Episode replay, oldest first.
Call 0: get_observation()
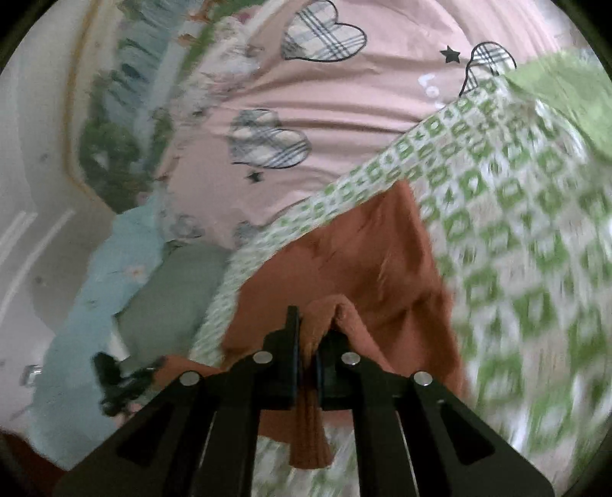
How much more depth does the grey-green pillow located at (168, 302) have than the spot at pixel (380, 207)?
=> Depth difference is 0.345 m.
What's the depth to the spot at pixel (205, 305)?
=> I'd say 0.755 m.
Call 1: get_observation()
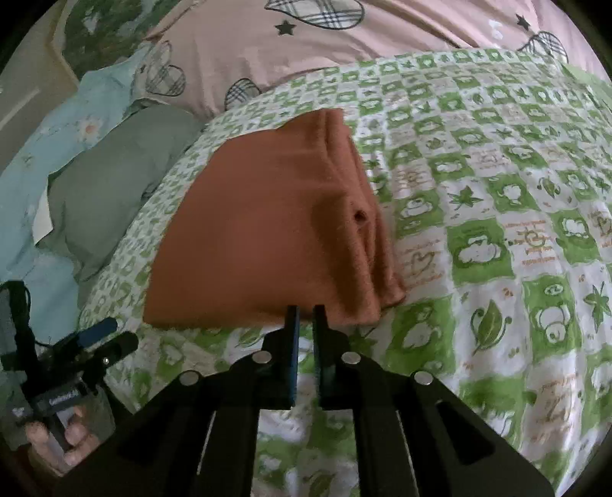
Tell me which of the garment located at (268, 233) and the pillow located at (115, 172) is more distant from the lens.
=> Probably the pillow.
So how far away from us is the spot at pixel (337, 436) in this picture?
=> Around 0.096 m.
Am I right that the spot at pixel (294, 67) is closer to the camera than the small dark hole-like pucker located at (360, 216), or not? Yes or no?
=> no
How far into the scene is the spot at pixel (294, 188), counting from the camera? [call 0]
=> Maybe 0.598 m.
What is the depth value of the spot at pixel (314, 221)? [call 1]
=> Its depth is about 0.158 m.
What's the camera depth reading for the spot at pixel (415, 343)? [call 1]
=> Roughly 0.105 m.
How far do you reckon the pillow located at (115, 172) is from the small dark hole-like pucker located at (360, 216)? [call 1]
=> Roughly 0.596 m in a straight line.
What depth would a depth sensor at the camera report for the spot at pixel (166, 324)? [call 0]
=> Roughly 0.652 m from the viewpoint.
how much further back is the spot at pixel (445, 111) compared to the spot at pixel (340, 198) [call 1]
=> 0.075 m, approximately.
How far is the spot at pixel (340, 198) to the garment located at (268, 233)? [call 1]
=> I'd say 0.060 m.
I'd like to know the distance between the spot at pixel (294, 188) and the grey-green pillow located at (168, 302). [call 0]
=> It comes to 0.556 m.
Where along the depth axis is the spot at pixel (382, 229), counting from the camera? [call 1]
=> 0.155 m from the camera.
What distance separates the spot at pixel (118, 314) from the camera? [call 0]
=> Somewhere near 0.633 m.
